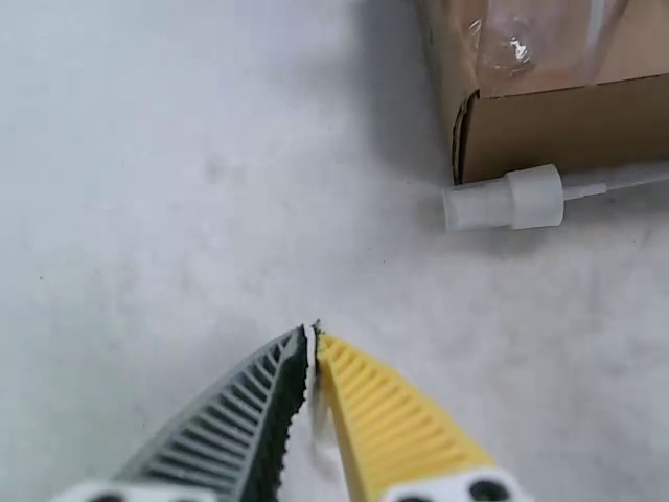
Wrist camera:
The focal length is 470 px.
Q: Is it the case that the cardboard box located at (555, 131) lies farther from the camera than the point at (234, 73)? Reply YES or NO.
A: NO
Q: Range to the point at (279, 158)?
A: 0.209 m
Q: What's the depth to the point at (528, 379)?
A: 0.154 m
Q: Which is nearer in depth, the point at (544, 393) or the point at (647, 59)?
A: The point at (544, 393)
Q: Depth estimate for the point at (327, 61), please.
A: 0.229 m
